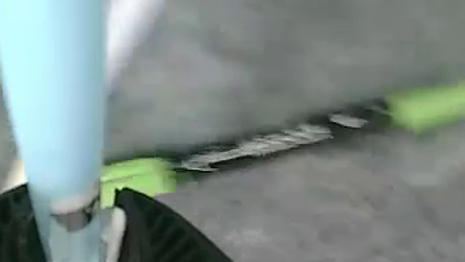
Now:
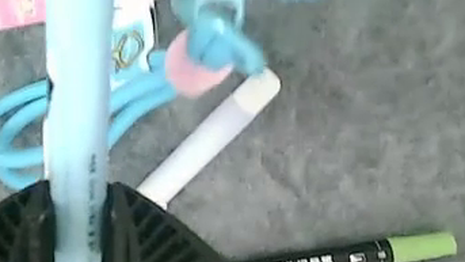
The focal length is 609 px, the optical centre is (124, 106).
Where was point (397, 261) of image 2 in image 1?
[403, 129]
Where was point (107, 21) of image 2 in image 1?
moved
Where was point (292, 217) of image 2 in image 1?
[257, 101]
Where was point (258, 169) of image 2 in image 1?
[197, 49]
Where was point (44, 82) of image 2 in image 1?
out of view
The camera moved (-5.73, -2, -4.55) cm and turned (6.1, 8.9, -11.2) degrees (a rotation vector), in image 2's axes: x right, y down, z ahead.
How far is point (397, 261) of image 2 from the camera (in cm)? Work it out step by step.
Match in image 1: (403, 129)
Lens distortion: small
Without the rotation = (403, 129) rotated by (-6.1, -8.9, 11.2) degrees = (283, 234)
Parallax in x = 283 - 397 = -114 px
Pixels from centre = 283 - 124 = 159 px
Depth = (focal length * move right - pixels from centre * move ahead) / parallax = (609 * (-5.73) - 159 * (-4.55)) / (-114) = (-3489.57 - (-723.45)) / (-114) = -2766.12 / (-114) = 24.3 cm
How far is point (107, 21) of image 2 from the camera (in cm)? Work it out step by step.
Match in image 1: it moved, so can't triangulate
Depth by eye: about 10.8 cm
